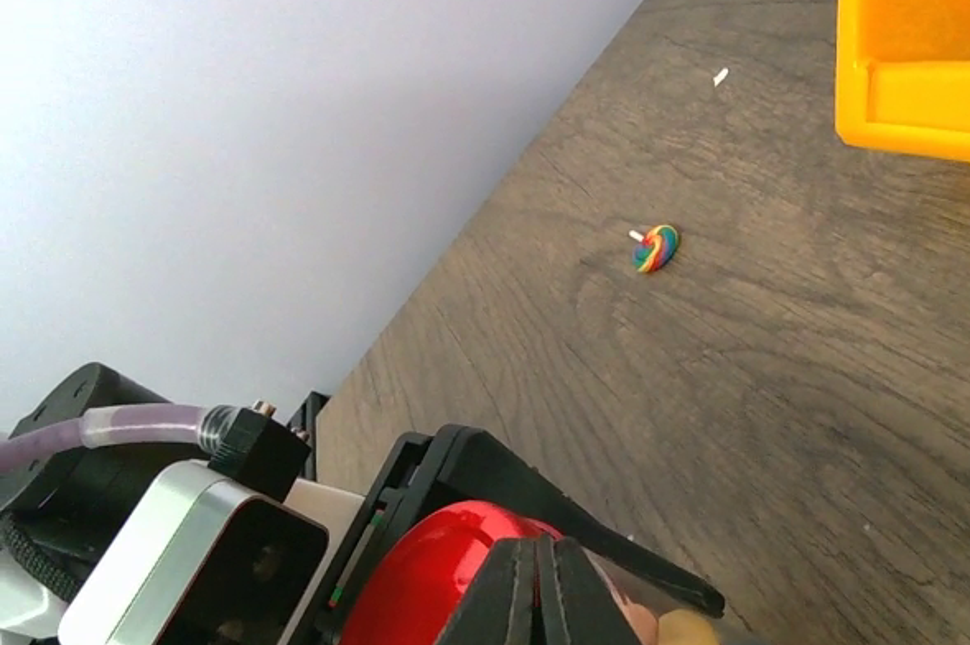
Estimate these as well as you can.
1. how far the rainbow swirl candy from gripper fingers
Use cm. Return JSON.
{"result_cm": 25.7}
